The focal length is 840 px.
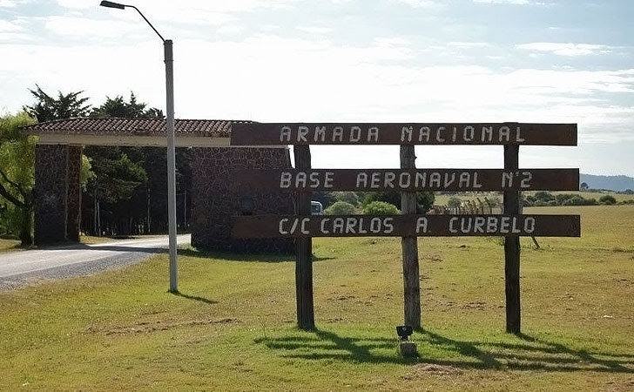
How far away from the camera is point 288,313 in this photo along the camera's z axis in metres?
14.5

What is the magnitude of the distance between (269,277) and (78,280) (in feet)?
16.2

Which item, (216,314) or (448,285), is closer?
(216,314)

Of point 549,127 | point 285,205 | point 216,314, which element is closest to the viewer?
point 549,127

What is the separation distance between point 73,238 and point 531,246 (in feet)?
60.0

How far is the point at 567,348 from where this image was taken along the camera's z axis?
1132cm

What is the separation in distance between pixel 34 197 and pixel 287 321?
2329 cm

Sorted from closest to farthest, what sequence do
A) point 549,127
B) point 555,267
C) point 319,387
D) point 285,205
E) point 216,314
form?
1. point 319,387
2. point 549,127
3. point 216,314
4. point 555,267
5. point 285,205

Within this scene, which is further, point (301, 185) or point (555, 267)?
point (555, 267)

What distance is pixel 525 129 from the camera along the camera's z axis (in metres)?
12.2

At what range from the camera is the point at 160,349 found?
1089 cm

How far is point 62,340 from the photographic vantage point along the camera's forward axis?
12125 mm

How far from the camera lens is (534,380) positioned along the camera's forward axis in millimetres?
9242

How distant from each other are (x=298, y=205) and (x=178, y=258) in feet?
48.7

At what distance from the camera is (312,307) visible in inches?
492

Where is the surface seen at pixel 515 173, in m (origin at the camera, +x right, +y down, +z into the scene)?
(2.92, -0.33, 12.30)

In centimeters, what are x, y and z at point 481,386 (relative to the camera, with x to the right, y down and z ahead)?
(174, 202, 888)

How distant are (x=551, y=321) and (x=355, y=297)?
4.29 m

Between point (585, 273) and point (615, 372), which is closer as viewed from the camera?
point (615, 372)

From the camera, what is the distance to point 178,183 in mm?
63375

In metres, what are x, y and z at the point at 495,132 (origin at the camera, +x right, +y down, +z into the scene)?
(2.58, -0.91, 12.14)

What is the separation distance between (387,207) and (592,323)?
28.8 metres

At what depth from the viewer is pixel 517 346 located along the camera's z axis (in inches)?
442
